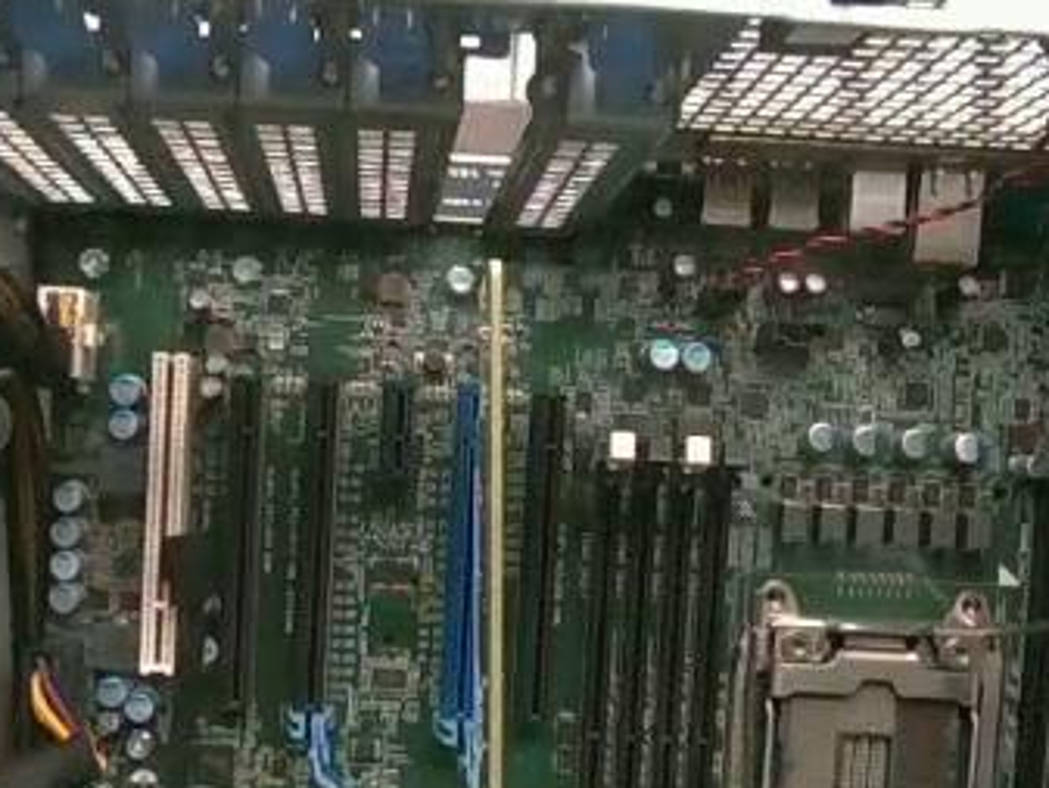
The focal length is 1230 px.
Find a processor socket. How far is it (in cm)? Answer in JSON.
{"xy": [866, 717], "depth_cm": 34.3}
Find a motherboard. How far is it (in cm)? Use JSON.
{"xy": [848, 506], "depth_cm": 34.3}
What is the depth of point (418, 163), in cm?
26.7
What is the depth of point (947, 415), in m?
0.343
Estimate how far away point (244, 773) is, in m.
0.344
